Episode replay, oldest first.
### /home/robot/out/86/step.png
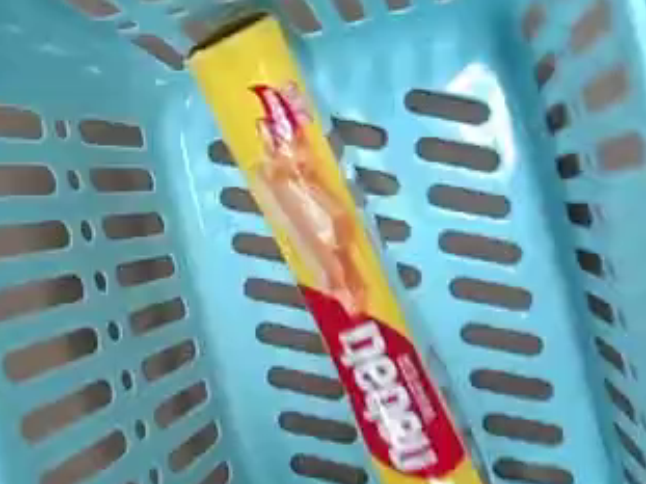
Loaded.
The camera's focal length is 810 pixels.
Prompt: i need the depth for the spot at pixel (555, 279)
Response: The spot at pixel (555, 279) sits about 36.0 centimetres away.

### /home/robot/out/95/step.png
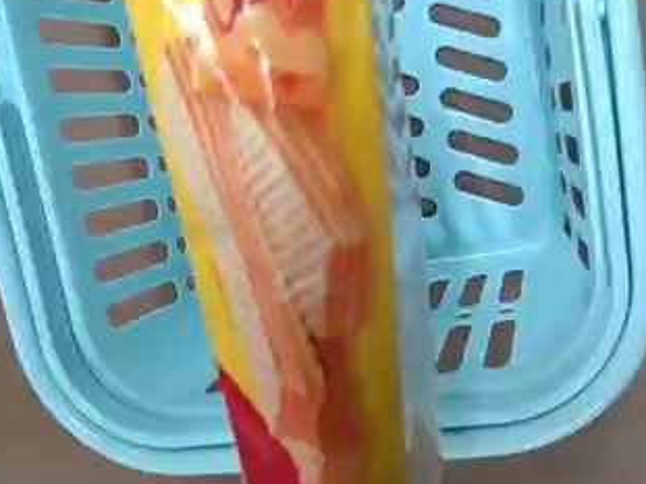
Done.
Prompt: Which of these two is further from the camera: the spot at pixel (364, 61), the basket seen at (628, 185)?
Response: That's the basket seen at (628, 185).

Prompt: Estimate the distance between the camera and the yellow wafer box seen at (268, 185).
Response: Approximately 8.7 centimetres.

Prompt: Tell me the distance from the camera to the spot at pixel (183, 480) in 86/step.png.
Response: I'd say 32.9 centimetres.

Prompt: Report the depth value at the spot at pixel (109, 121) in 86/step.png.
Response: It's 34.3 centimetres away.

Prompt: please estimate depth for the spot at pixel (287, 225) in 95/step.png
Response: The camera is 8.8 centimetres from the spot at pixel (287, 225) in 95/step.png.

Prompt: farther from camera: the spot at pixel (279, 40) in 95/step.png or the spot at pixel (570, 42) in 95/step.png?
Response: The spot at pixel (570, 42) in 95/step.png is the more distant one.

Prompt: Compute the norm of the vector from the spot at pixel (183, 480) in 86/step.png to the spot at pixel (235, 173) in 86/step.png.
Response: Somewhere around 14.1 centimetres.

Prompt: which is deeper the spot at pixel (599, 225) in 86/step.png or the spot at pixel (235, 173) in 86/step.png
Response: Farther: the spot at pixel (235, 173) in 86/step.png

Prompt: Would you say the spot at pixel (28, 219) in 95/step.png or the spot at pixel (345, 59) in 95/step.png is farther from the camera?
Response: I think the spot at pixel (28, 219) in 95/step.png.

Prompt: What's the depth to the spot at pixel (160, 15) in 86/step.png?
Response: That's 30.0 centimetres.

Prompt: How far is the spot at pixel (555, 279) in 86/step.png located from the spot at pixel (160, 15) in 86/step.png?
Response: roughly 20.0 centimetres

